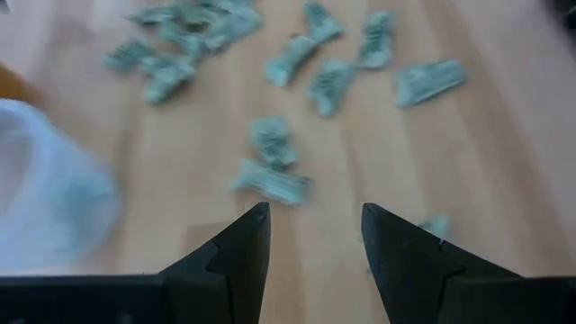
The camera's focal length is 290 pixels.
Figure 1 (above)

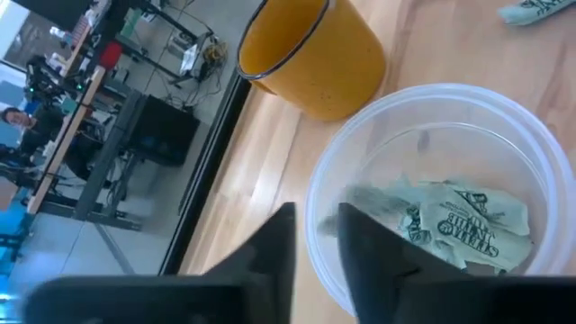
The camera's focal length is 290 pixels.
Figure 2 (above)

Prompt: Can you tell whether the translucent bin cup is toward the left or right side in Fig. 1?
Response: left

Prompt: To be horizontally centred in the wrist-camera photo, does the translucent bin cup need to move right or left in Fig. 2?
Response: left

